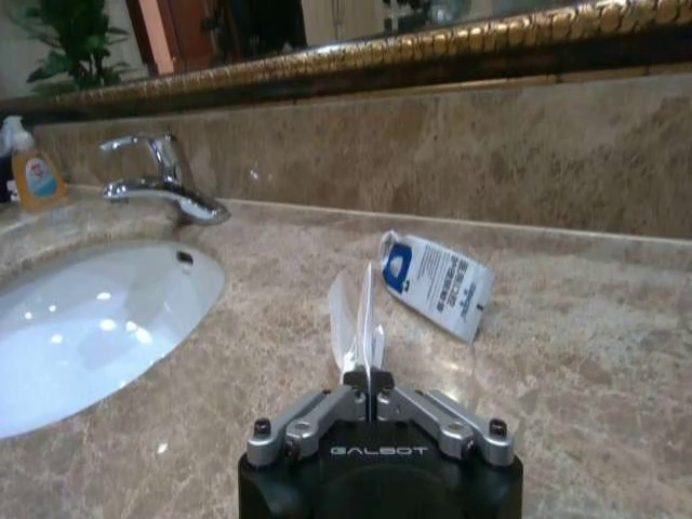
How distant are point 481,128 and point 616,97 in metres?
0.128

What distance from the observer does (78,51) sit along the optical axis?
40.87 inches

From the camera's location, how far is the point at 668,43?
0.981 ft

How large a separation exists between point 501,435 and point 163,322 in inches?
14.72

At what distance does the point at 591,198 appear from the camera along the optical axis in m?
0.382

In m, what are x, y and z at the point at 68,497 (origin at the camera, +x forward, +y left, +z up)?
(0.242, 0.194, -0.120)

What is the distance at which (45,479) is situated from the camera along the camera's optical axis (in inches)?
10.09

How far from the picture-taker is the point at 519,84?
14.99 inches

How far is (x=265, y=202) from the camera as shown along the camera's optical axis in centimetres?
62.5

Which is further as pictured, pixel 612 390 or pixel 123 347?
pixel 123 347

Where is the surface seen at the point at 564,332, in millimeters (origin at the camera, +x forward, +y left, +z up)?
(286, -177, -40)

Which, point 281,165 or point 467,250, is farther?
point 281,165

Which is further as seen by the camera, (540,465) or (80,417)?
(80,417)

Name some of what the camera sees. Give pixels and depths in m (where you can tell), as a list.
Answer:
- marble desk [604, 358]: 0.260 m
- sink [97, 325]
- flat white strip [357, 318]
- blue-labelled sachet [436, 283]: 0.321 m

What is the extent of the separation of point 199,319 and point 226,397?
118 mm

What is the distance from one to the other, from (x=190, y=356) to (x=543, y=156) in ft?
1.334

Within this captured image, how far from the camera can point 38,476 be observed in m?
0.259

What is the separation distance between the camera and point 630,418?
0.222 m
